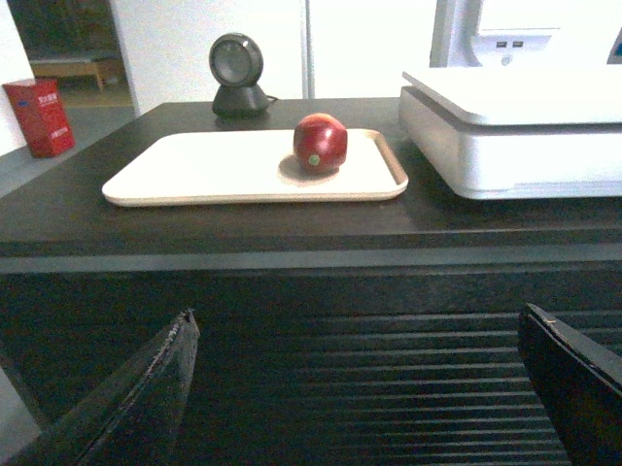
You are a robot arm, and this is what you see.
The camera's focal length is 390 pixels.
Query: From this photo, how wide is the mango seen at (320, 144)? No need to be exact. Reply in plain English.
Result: Best guess: 0.06 metres.
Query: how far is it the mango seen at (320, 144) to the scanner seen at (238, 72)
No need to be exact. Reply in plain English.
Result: Straight line: 0.37 metres.
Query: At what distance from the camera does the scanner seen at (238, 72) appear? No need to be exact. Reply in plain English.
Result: Roughly 0.68 metres from the viewpoint.
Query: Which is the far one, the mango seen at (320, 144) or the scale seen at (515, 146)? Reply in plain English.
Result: The mango is the farther one.
